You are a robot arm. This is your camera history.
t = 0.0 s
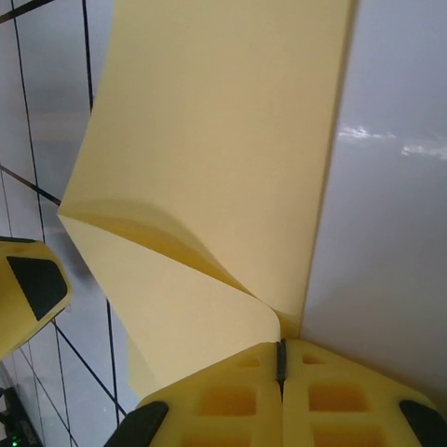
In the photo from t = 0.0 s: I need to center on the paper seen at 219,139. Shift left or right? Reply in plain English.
The answer is left.
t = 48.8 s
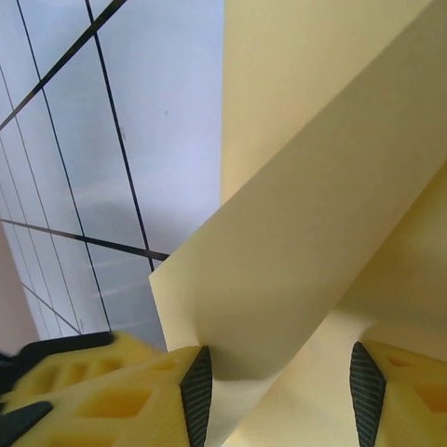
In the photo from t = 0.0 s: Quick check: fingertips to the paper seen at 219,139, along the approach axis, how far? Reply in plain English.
The paper seen at 219,139 is 3.1 cm ahead.
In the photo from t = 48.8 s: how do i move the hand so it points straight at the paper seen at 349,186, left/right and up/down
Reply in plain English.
Just 1.3 cm to the right and 4.6 cm up.
